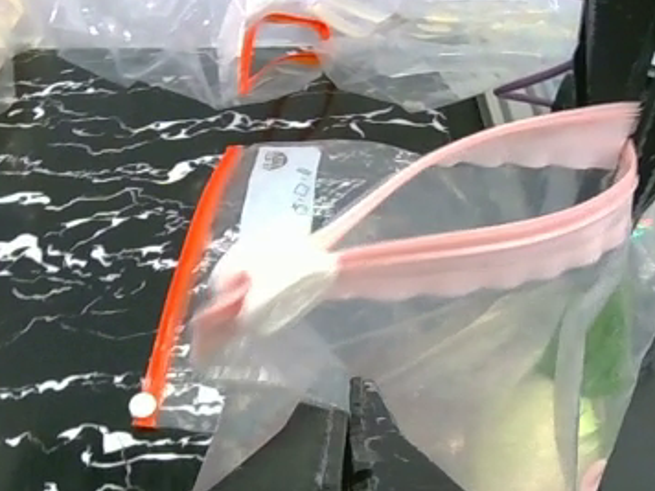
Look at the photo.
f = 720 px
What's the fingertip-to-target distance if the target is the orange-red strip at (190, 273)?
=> approx. 38.4 centimetres
